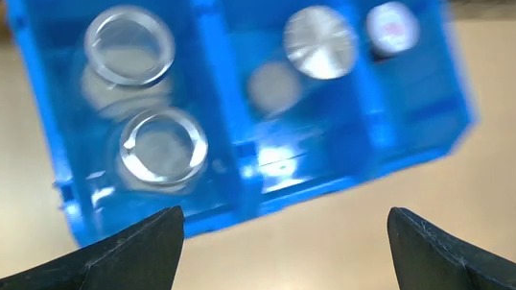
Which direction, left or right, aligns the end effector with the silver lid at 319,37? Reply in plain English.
I'd say right.

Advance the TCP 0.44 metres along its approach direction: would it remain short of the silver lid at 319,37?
No.

